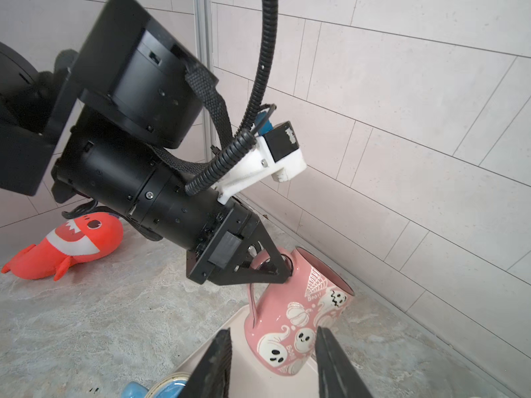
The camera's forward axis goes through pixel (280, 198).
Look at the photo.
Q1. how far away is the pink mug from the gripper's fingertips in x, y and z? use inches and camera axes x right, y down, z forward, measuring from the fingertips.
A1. (1.0, 1.2, 4.4)

